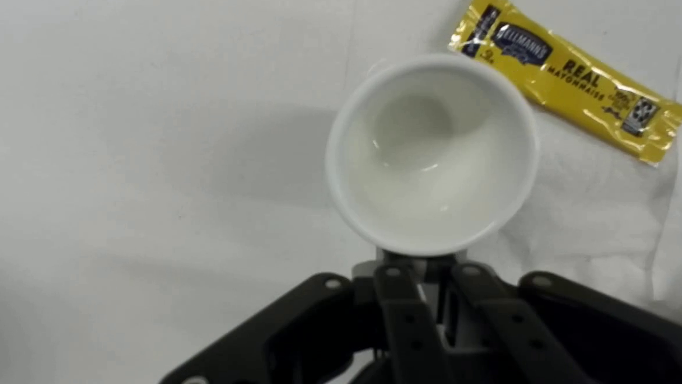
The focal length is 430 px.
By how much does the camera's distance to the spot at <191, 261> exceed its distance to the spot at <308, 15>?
0.046 metres more distance.
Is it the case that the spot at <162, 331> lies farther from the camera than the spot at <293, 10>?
yes
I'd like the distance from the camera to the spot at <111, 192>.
Its depth is about 0.219 metres.
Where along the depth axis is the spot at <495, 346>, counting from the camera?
0.094 metres from the camera.
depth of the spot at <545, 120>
The depth is 0.192 metres.
